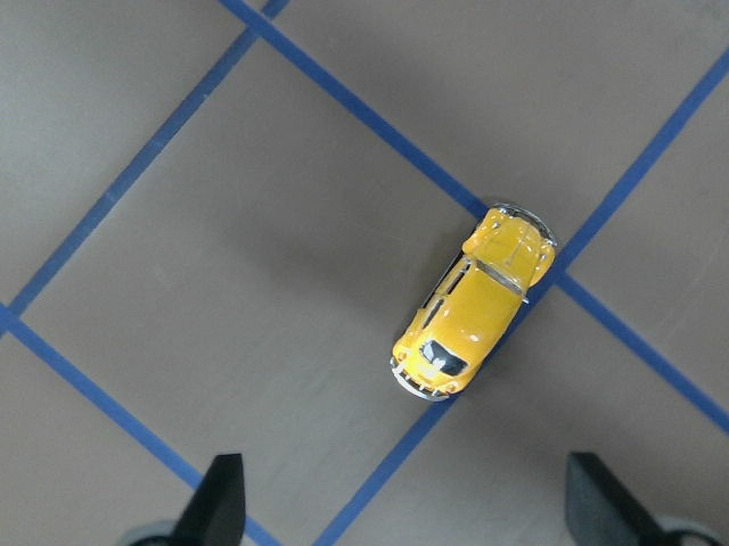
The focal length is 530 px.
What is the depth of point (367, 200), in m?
0.329
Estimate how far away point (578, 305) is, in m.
0.329
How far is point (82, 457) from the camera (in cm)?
32.5
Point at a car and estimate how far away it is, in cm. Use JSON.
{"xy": [469, 309], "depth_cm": 28.7}
